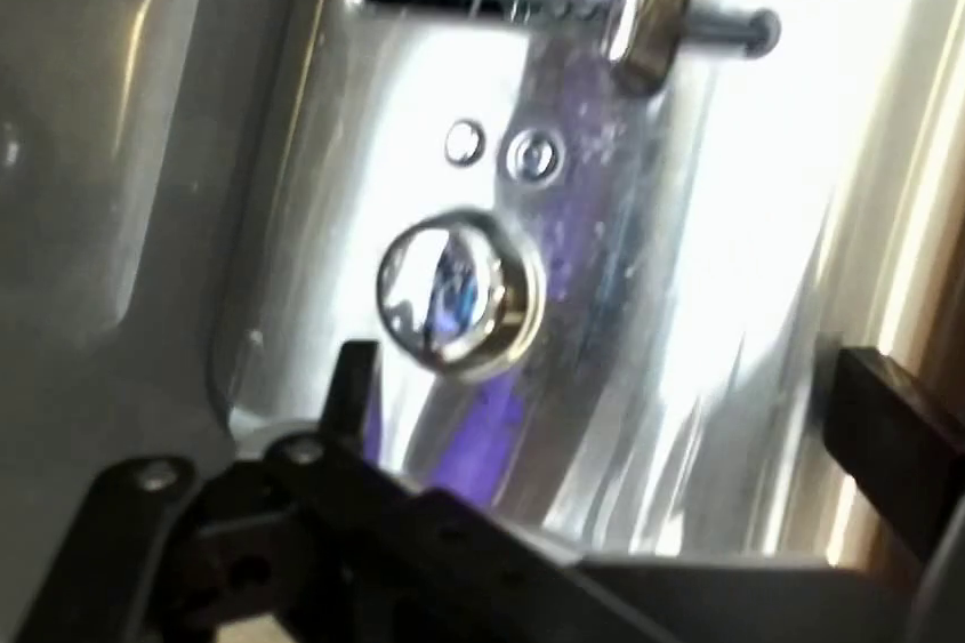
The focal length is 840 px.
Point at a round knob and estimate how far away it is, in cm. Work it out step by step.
Location: (457, 272)
Edges: (395, 239), (523, 349)
Apparent size = sqrt((523 - 395)^2 + (349 - 239)^2) = 169 px
True size: about 4.2 cm
Depth = focal length * true size / apparent size = 840 * 4.2 / 169 = 20.9 cm
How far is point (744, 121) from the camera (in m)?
0.178
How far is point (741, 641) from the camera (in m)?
0.084
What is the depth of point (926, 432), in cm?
12.9
